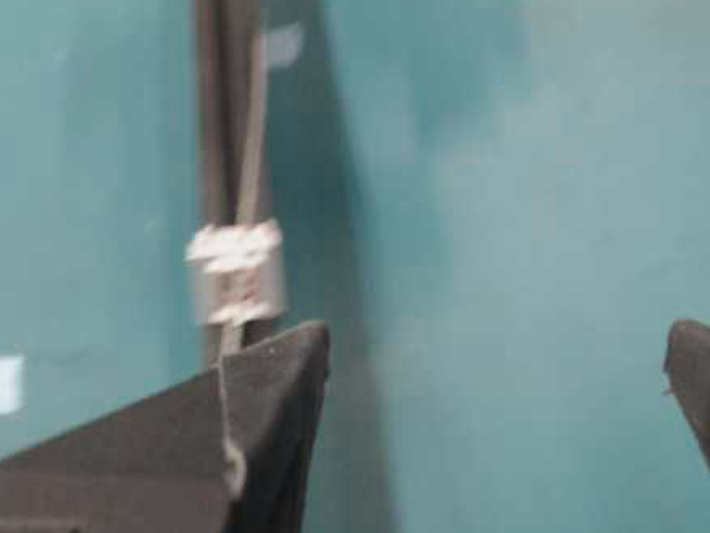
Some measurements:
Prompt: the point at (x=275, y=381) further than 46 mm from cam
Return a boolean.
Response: true

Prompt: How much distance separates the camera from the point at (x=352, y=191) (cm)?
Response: Roughly 34.1 cm from the viewpoint.

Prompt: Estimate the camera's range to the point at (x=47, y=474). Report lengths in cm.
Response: Around 8.3 cm.

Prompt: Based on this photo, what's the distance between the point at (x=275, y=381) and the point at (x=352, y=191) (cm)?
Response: That's roughly 23.1 cm.

